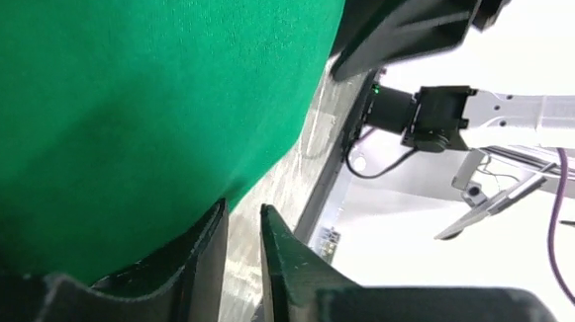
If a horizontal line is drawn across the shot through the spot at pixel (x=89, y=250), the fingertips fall above it.
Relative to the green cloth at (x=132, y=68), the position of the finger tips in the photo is lower.
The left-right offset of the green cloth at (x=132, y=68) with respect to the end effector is 25 mm to the left.
